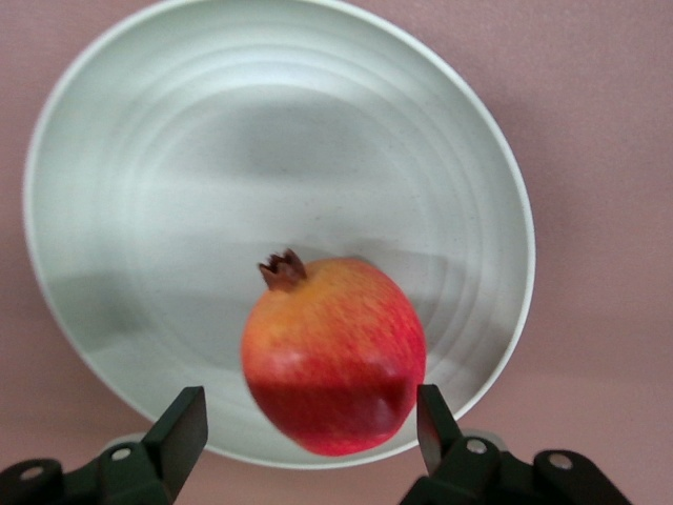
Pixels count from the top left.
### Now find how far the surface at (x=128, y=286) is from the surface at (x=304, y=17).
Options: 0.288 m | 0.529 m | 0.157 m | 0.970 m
0.157 m

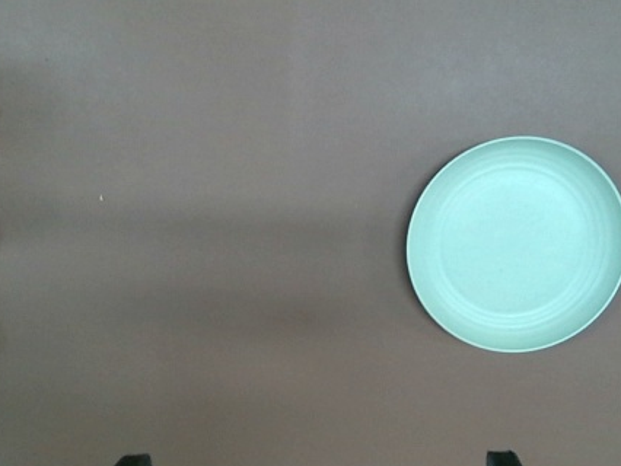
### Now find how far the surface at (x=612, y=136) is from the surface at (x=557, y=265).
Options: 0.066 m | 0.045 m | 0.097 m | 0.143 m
0.143 m

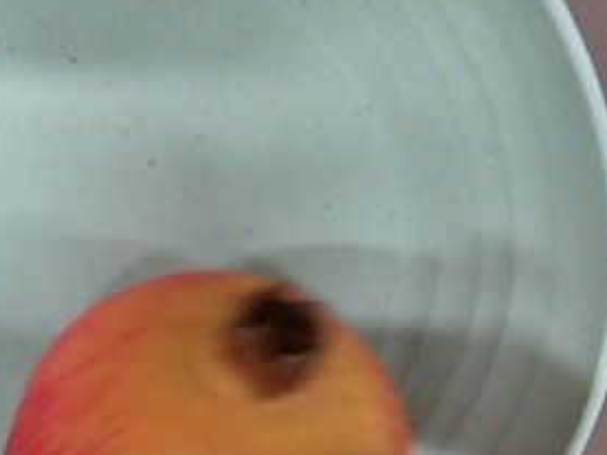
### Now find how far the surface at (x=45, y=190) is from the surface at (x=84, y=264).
0.019 m.

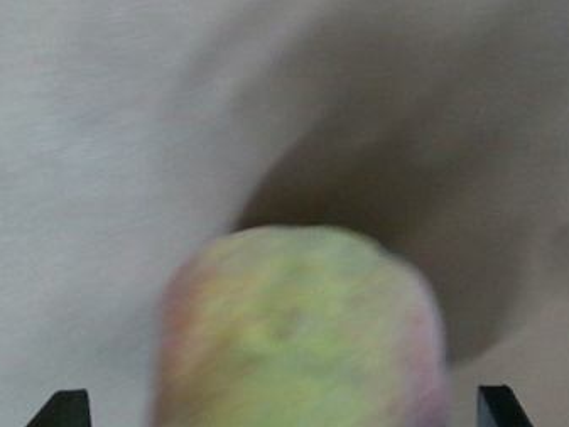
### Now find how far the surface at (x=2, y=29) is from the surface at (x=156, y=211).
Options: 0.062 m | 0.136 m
0.062 m

